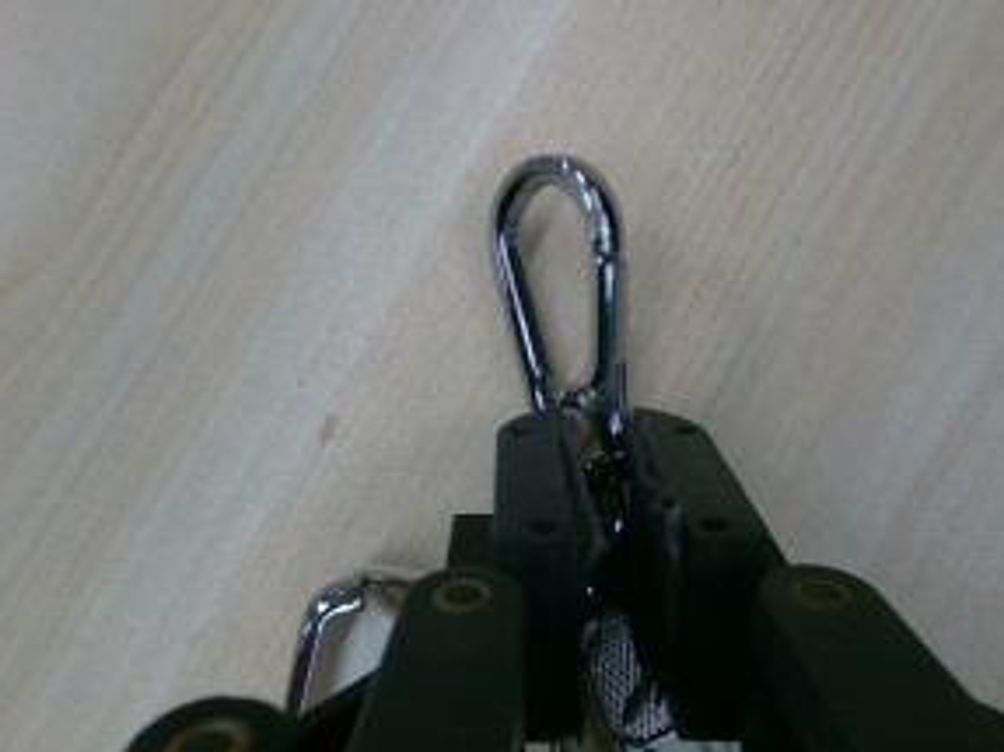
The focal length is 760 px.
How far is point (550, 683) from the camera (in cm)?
7.7
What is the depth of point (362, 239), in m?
0.11
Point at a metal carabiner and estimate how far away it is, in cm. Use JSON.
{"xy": [592, 396], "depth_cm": 9.7}
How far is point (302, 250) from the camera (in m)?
0.12
